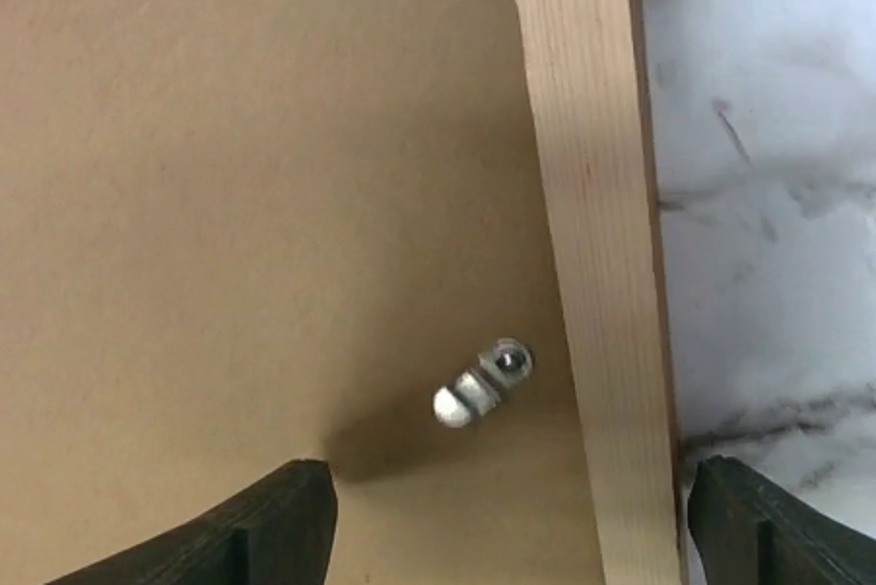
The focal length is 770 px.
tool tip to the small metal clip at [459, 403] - 2 cm
